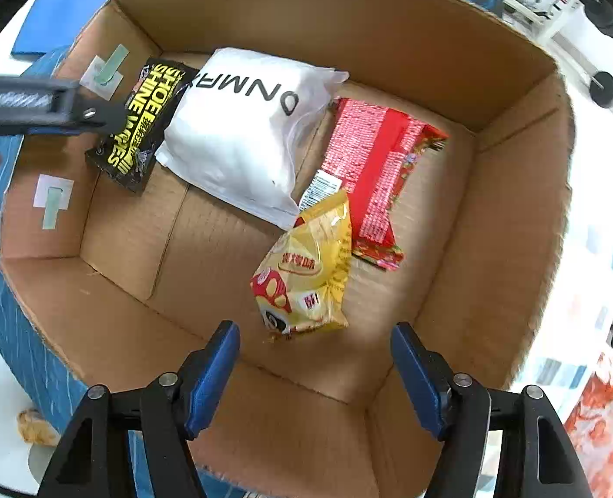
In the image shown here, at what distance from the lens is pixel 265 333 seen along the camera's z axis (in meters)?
0.21

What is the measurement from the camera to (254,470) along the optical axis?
10.0 centimetres

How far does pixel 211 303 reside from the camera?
8.30 inches

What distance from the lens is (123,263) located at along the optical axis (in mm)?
221

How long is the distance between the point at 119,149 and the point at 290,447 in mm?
285

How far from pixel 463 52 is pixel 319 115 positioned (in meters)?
0.11

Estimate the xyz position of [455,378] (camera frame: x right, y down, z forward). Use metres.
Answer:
(0.048, 0.041, 0.069)

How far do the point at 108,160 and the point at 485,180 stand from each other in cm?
32.8

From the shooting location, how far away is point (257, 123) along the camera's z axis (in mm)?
145

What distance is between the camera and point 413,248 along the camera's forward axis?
0.19 metres

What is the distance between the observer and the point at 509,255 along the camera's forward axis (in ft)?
0.35

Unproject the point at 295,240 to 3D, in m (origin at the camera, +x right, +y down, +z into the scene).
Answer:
(-0.006, -0.005, 0.150)

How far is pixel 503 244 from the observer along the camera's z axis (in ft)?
0.38

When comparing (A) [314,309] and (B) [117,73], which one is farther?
(B) [117,73]

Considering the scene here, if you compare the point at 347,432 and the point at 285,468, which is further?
the point at 347,432

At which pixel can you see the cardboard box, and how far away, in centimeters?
(521, 239), 10.2 centimeters

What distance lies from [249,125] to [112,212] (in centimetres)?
18.6

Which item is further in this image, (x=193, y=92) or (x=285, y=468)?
(x=193, y=92)
